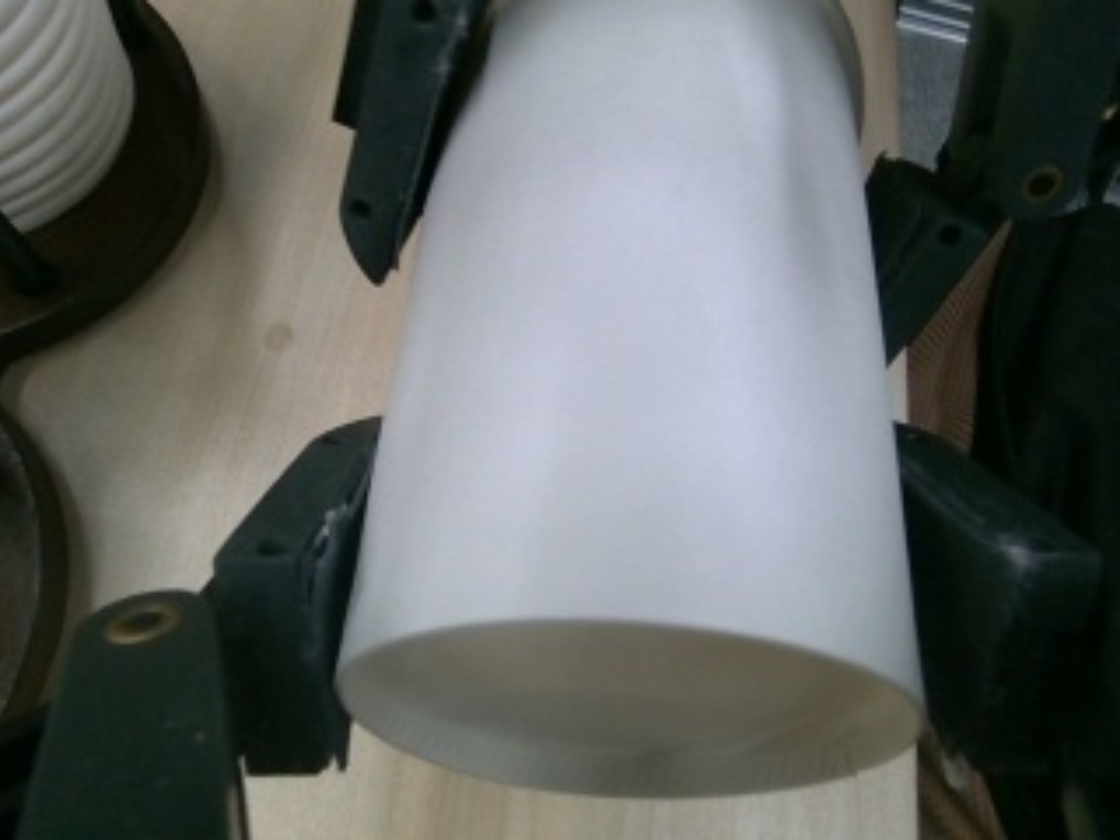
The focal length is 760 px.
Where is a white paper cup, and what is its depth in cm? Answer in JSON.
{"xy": [631, 635], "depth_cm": 5.4}
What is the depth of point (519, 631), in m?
0.056
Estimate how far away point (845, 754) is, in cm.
7.5
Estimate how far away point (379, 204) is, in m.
0.099
